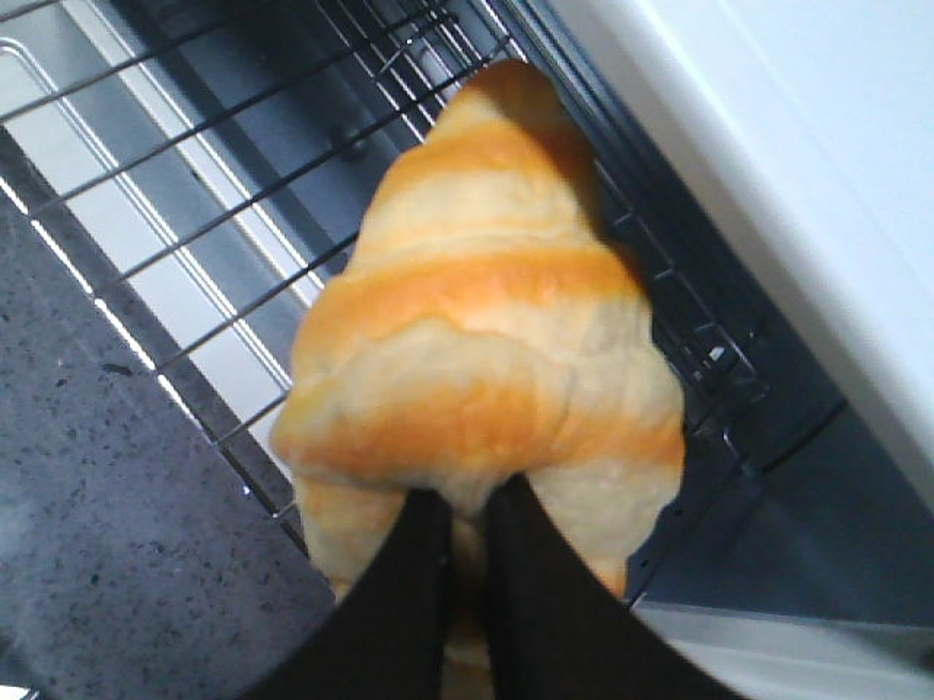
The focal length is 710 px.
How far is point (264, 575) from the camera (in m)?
0.238
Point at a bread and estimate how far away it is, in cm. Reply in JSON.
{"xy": [482, 352], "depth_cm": 10.5}
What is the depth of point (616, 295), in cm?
11.8
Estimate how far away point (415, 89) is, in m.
0.281
